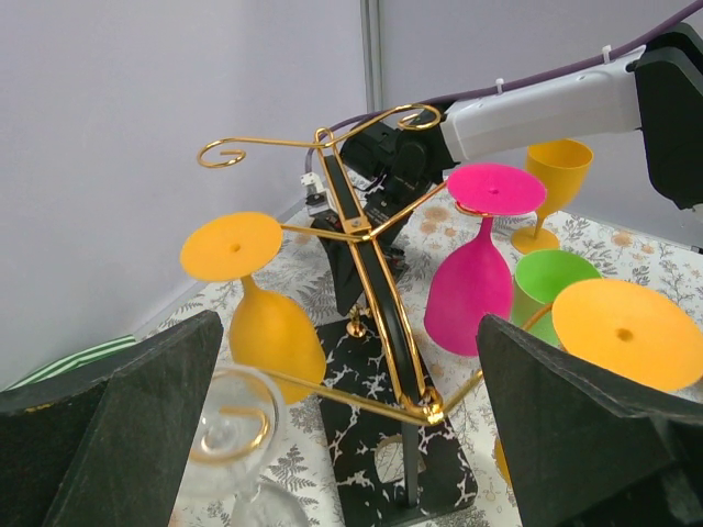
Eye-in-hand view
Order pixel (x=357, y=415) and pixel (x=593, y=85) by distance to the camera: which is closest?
pixel (x=593, y=85)

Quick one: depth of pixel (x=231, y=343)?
~14.1 inches

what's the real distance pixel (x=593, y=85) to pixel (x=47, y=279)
~24.5 inches

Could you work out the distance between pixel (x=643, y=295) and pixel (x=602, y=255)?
~18.9 inches

